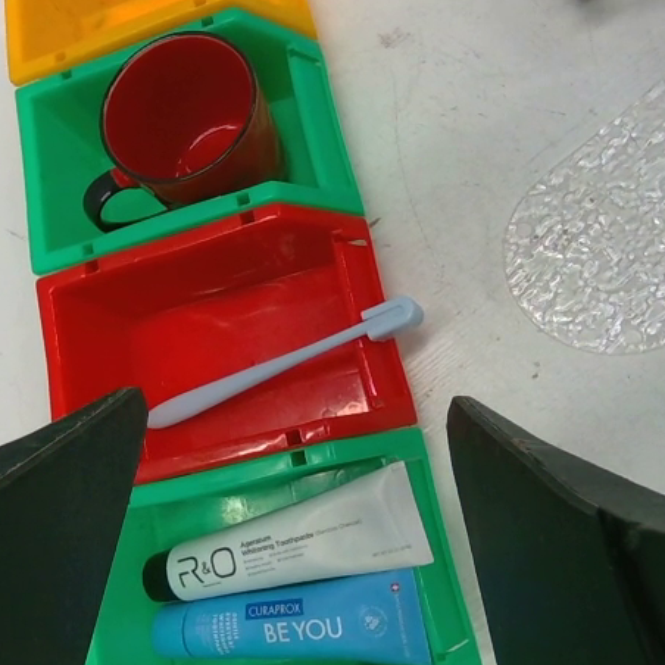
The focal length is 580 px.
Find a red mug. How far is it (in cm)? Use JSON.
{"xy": [184, 121], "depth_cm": 36.1}
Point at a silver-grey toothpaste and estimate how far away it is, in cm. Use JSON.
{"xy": [303, 548], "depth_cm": 28.9}
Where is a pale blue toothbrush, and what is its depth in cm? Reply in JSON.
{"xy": [287, 359], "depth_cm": 31.5}
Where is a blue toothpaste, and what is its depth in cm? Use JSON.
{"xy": [294, 628], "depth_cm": 28.5}
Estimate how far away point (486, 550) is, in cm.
11.5
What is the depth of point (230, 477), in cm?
27.2
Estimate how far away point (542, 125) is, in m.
0.348
